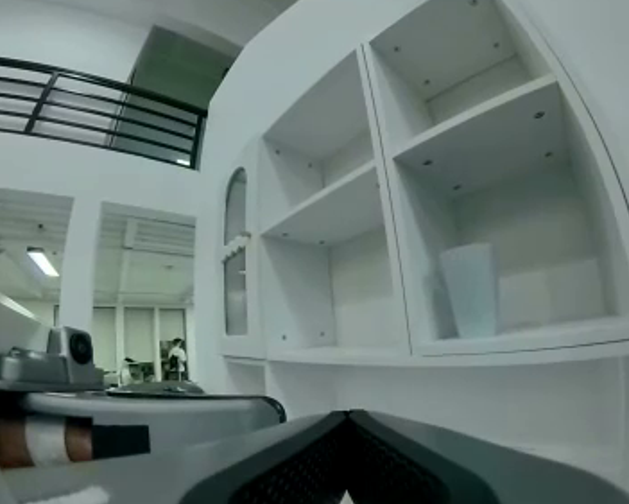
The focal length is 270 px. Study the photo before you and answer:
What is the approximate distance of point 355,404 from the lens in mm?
681

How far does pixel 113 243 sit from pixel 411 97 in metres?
3.189

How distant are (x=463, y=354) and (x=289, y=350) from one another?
0.464m

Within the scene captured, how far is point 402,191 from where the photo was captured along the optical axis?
397 millimetres

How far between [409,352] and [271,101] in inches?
57.02

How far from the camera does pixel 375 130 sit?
442 millimetres

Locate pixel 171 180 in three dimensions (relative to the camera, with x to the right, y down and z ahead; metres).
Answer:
(-1.178, -0.597, 2.142)

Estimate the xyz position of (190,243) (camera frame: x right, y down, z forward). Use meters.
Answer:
(-1.352, -0.113, 2.913)

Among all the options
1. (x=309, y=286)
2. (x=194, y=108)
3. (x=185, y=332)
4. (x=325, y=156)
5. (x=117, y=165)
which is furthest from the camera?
(x=185, y=332)

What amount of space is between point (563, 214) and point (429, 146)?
28.3 cm

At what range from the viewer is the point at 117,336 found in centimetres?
541.9

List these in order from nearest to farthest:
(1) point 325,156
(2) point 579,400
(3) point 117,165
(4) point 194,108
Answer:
(2) point 579,400 → (1) point 325,156 → (3) point 117,165 → (4) point 194,108

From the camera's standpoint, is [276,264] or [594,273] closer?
[594,273]

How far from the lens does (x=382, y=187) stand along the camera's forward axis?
1.354 ft

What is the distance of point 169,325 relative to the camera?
6.205m

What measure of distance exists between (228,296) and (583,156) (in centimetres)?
86.6

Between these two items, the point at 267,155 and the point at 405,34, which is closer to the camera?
the point at 405,34

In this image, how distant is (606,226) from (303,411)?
2.346 ft

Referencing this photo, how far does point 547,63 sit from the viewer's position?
8.98 inches

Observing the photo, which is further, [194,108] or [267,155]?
[194,108]

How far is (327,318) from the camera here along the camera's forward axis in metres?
0.757

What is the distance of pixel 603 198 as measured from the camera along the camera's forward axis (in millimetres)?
205

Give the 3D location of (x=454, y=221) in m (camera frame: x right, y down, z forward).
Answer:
(0.287, -0.069, 0.516)
